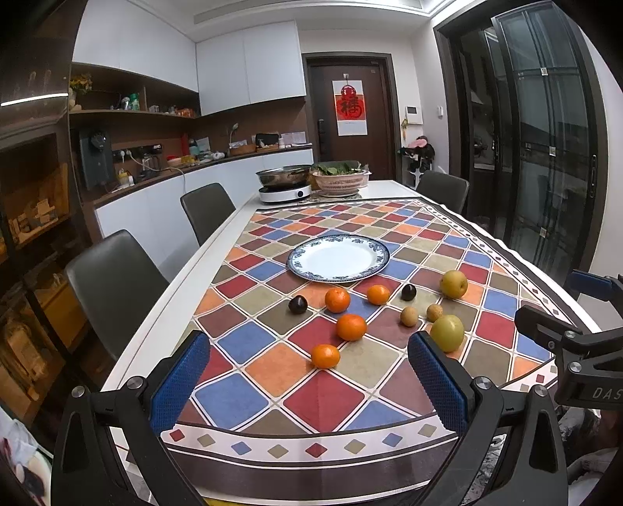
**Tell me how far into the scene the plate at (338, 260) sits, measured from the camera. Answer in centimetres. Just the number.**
51.0

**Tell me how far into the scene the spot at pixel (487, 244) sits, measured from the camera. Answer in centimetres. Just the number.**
50.7

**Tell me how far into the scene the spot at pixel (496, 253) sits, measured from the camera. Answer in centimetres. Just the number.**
46.3

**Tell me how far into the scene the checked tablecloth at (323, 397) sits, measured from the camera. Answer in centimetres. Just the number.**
23.8

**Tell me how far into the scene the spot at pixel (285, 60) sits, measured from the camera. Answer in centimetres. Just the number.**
157.5

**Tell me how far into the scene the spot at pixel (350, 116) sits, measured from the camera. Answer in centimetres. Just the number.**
224.2

